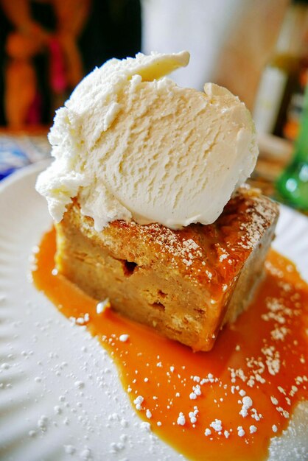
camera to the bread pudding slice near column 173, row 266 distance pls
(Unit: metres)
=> 0.176
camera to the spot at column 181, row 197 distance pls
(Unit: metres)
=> 0.178
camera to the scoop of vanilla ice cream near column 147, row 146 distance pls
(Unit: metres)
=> 0.177
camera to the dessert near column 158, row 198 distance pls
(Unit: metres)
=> 0.178
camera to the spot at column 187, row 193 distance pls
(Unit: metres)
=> 0.177
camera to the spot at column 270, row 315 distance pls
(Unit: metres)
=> 0.208
